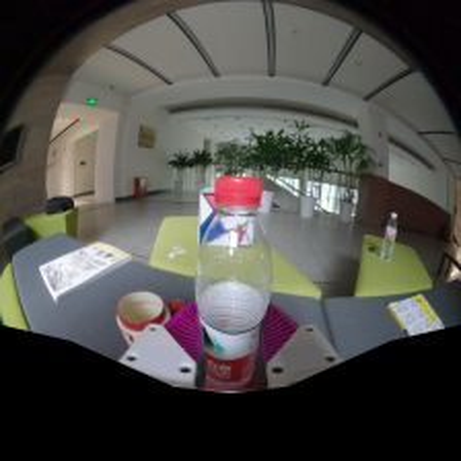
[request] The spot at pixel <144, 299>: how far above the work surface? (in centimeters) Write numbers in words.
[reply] Eight centimetres
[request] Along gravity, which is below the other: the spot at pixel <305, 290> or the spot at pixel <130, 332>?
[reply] The spot at pixel <305, 290>
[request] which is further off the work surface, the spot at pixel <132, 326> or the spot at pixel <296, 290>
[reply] The spot at pixel <132, 326>
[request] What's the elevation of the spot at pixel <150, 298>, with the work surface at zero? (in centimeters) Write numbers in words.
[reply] Eight centimetres
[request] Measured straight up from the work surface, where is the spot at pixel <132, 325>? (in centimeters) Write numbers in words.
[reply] Eight centimetres
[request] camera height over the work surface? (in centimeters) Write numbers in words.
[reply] Twenty-eight centimetres
